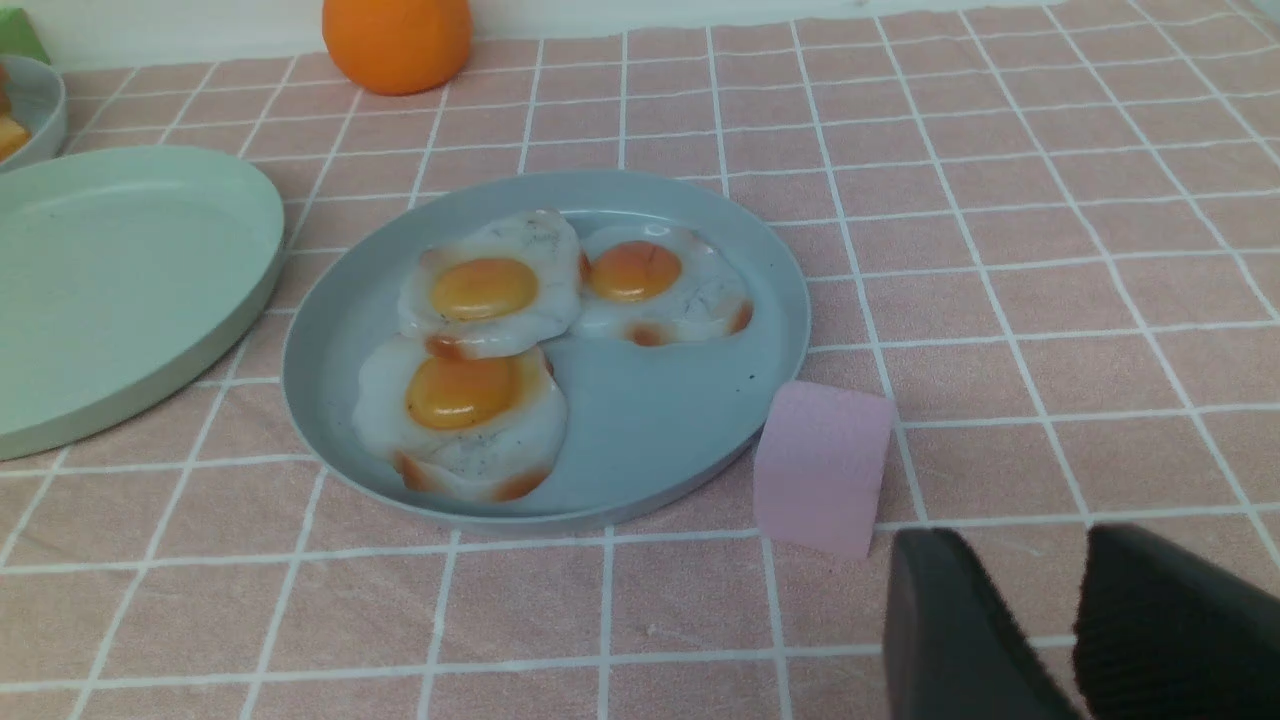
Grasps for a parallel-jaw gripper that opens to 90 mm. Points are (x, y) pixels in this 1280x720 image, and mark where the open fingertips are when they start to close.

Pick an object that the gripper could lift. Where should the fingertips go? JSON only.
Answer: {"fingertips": [[727, 474], [916, 512]]}

